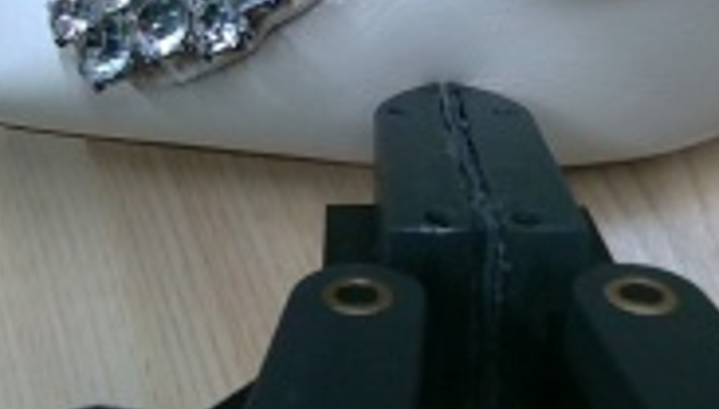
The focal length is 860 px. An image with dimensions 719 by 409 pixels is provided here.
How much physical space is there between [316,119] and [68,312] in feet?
0.17

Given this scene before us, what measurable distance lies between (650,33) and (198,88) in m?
0.06

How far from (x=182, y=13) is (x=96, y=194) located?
0.04 metres

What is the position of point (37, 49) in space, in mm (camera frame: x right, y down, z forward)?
(-45, -22, 118)

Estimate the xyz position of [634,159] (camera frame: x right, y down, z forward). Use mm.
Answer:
(39, -6, 120)

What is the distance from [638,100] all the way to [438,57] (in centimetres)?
3.3

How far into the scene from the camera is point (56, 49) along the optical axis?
0.12 m

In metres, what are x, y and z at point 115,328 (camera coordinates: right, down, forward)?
(-0.035, 0.017, 0.124)

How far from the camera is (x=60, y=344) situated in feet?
0.41

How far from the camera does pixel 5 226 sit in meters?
0.14

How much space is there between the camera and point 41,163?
13.8 cm

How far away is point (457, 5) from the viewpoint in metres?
0.10

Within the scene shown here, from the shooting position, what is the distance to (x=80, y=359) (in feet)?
0.40

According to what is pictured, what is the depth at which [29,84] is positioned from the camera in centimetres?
12.0

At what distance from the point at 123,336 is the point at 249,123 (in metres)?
0.04

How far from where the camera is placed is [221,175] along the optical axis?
5.16 inches

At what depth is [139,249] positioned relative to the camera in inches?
5.05
